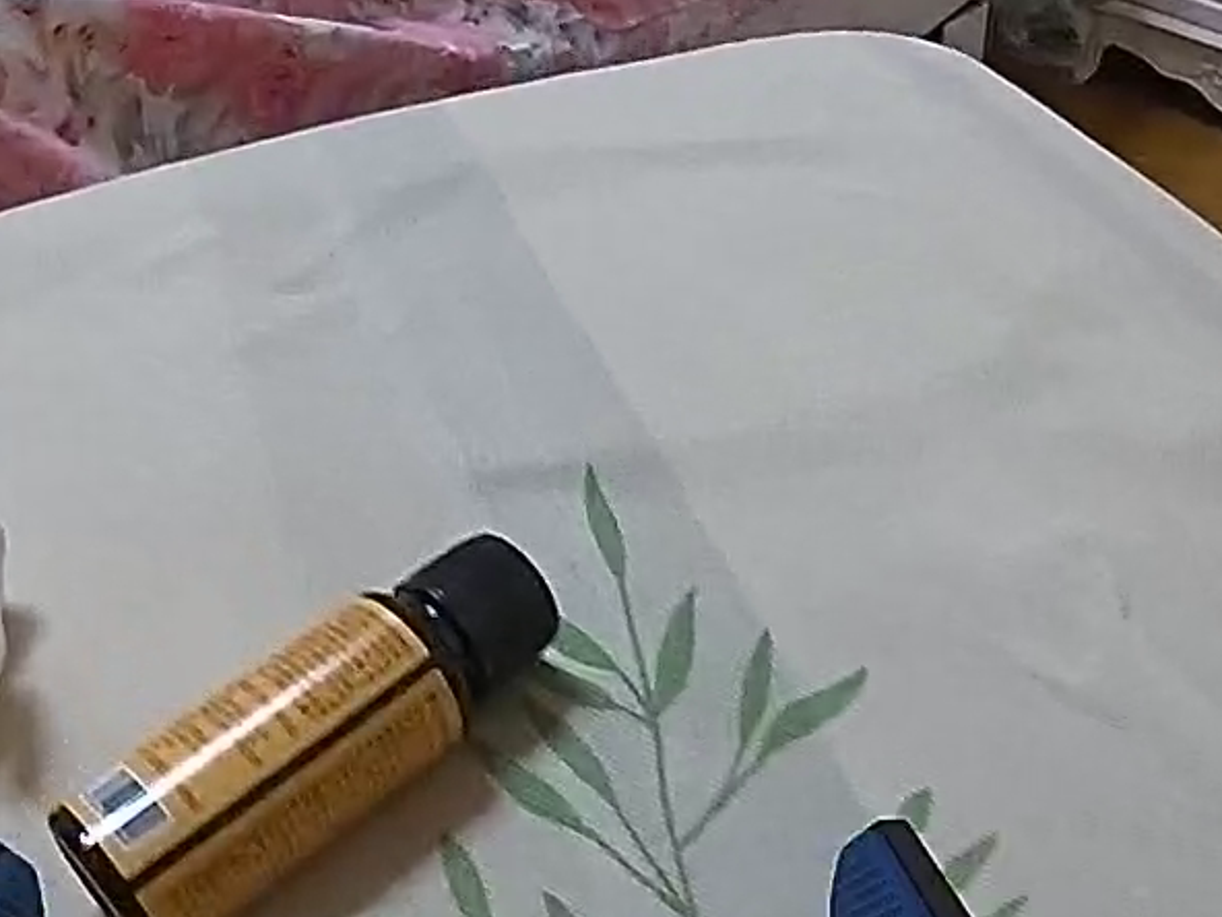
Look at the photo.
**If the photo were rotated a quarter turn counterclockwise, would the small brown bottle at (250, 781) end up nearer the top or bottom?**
bottom

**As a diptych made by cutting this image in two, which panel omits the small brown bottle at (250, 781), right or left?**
right

